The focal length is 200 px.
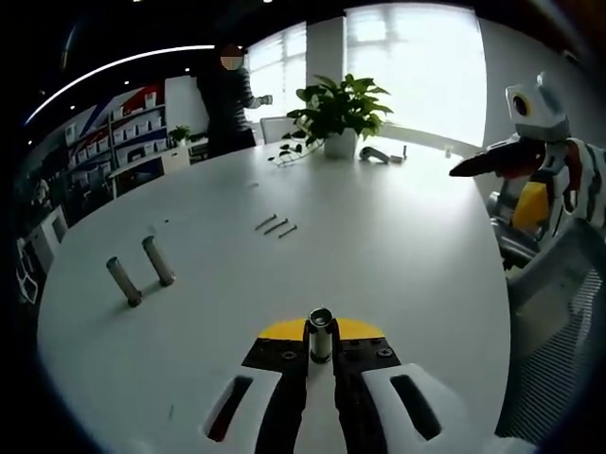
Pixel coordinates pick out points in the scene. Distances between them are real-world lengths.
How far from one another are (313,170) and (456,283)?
51.1 cm

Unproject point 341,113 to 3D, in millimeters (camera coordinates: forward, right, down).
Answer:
(640, 91, -430)

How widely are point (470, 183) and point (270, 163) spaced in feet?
2.620

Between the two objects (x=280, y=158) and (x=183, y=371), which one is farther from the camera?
(x=280, y=158)

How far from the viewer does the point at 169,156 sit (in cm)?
198.9

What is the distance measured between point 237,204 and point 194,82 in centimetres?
559.5

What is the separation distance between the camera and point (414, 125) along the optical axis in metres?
1.859

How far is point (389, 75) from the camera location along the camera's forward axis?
1708 mm

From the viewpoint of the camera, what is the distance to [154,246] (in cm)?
17.7

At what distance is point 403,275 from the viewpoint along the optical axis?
0.738ft

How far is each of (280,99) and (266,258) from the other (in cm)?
355.4

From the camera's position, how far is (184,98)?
3.323 metres

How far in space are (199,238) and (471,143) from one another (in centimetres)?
243.4

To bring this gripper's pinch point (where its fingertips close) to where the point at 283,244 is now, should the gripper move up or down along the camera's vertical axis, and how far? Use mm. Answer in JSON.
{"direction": "up", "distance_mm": 39}

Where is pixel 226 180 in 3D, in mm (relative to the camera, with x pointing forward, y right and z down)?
(546, -270, -153)

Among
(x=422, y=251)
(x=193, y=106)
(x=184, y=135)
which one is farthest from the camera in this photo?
(x=193, y=106)

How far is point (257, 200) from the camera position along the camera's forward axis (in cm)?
41.2

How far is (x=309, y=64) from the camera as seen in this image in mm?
2127

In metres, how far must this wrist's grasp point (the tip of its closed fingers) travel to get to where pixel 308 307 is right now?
0.078

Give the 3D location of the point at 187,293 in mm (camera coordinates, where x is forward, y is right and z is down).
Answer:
(194, -153, 75)

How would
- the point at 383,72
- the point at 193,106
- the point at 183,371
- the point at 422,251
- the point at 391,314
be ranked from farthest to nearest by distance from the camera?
1. the point at 193,106
2. the point at 383,72
3. the point at 422,251
4. the point at 391,314
5. the point at 183,371

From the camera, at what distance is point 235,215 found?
35.5 centimetres

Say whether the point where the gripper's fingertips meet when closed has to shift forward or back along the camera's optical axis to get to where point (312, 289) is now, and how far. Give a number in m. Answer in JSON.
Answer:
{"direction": "forward", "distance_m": 0.095}

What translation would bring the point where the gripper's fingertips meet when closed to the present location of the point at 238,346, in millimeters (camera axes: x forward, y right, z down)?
(32, -74, 46)

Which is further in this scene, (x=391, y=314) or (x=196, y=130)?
(x=196, y=130)

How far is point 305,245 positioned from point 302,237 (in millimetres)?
19
